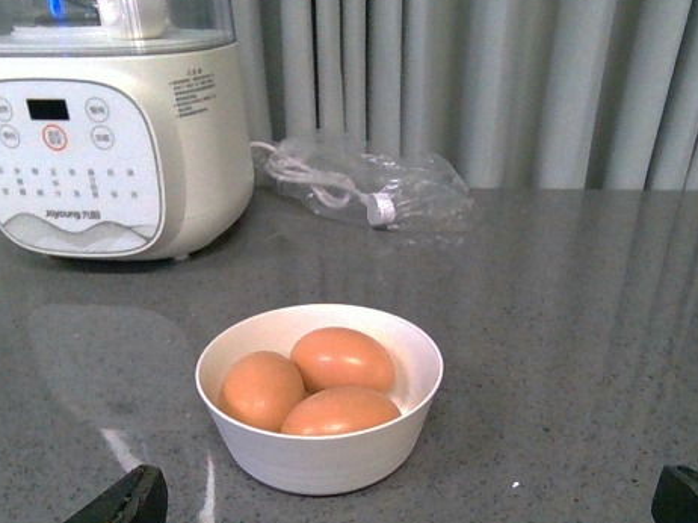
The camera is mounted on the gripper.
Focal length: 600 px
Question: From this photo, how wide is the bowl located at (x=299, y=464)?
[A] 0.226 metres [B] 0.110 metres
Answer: B

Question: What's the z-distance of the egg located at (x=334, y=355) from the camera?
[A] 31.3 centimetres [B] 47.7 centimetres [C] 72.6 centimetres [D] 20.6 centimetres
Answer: A

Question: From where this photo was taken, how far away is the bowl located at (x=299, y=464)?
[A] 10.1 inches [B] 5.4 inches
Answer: A

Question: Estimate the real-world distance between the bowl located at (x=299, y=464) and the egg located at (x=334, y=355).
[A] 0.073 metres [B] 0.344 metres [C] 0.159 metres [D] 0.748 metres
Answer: A

